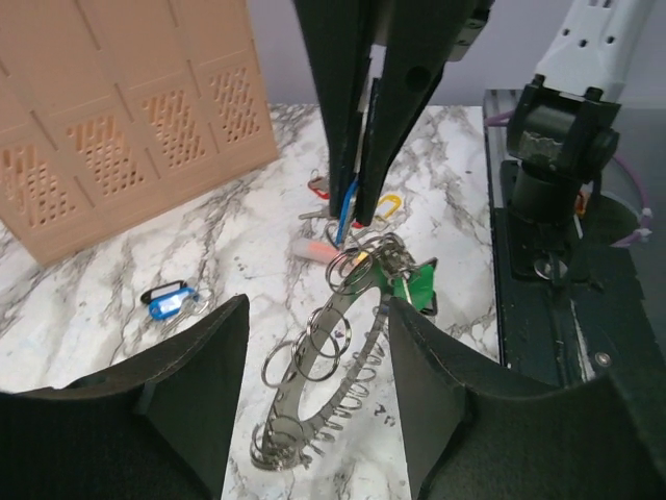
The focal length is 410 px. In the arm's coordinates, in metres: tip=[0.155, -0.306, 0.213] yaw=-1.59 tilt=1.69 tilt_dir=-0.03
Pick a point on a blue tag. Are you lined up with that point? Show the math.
Blue tag: pixel (164, 306)
Spot straight below the gripper: (359, 487)
Gap right in the picture ~ -0.187 m
Gap up in the picture ~ 0.165 m
Picture right, in the arm's axes = (cos(yaw), sin(yaw)) = (cos(-1.59), sin(-1.59)) = (-0.019, -1.000)
Picture up, in the arm's axes = (-sin(yaw), cos(yaw)) = (1.000, -0.019)
Move = gap right * picture right + gap up * picture up = -0.187 * (-0.019, -1.000) + 0.165 * (1.000, -0.019) = (0.169, 0.184) m
Goal = tip + move = (0.155, -0.306) + (0.169, 0.184) = (0.324, -0.122) m
Length of the move = sqrt(0.169**2 + 0.184**2) = 0.250 m
Lined up (within 0.02 m)? 0.250 >= 0.02, so no
